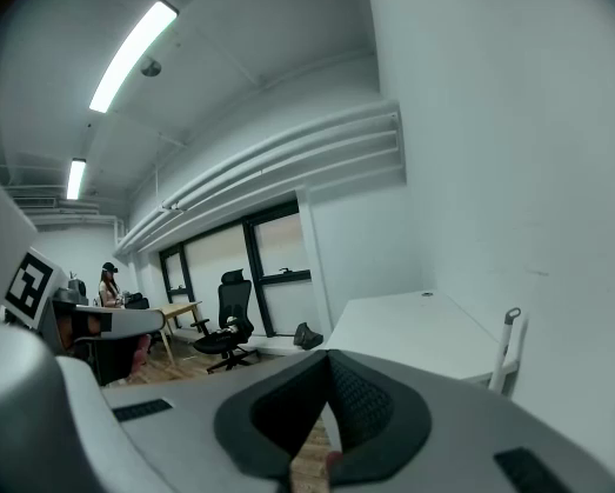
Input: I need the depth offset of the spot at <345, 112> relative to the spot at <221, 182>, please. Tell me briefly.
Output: Something like -0.72 m.
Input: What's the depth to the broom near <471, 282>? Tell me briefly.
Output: I can't spot any broom.
